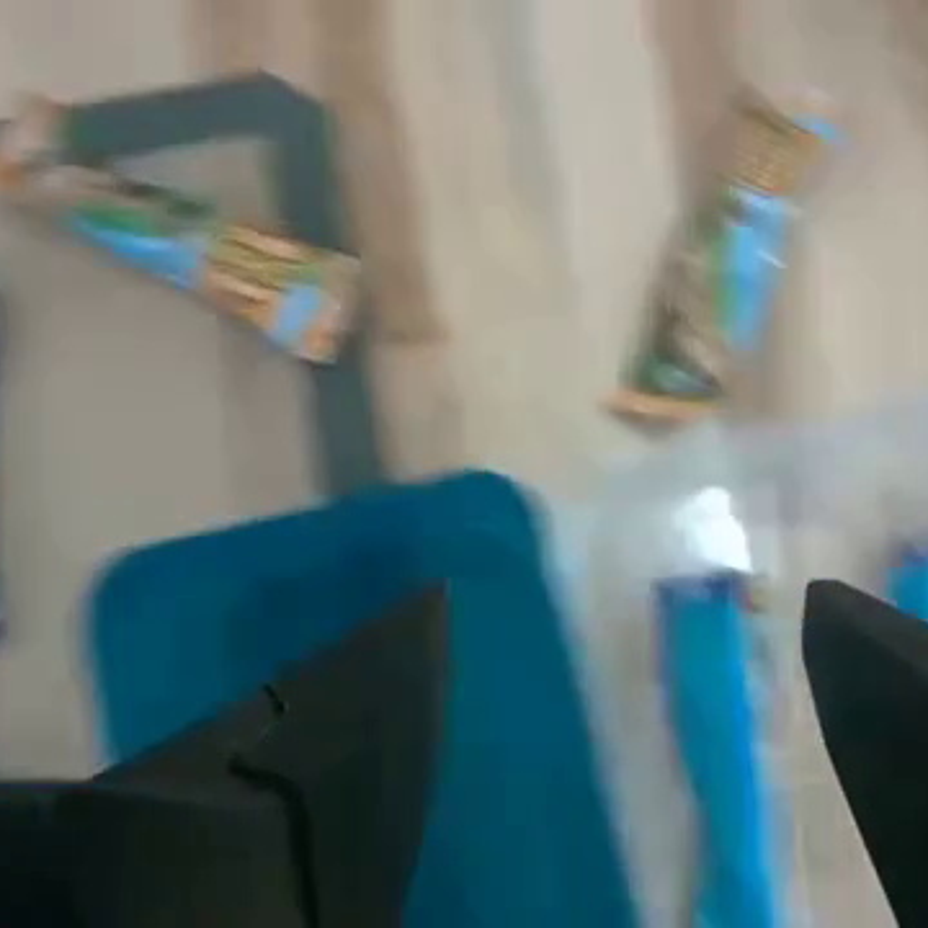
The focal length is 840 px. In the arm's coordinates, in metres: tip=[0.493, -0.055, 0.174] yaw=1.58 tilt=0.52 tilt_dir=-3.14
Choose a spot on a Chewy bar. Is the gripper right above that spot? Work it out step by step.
Chewy bar: at (279, 282)
Where the gripper would land: (574, 605)
Gap right in the image ≈ -0.103 m
Gap up in the image ≈ 0.110 m
Image right, in the arm's axes = (cos(yaw), sin(yaw)) = (cos(1.58), sin(1.58)) = (-0.009, 1.000)
Image up, in the arm's axes = (-sin(yaw), cos(yaw)) = (-1.000, -0.009)
Move = gap right × image right + gap up × image up = -0.103 × (-0.009, 1.000) + 0.110 × (-1.000, -0.009) = (-0.109, -0.104) m
New position = tip + move = (0.493, -0.055) + (-0.109, -0.104) = (0.384, -0.159) m
Length of the move = √((-0.109)² + (-0.104)²) = 0.151 m
Lined up (within 0.02 m)? 0.151 ≥ 0.02, so no
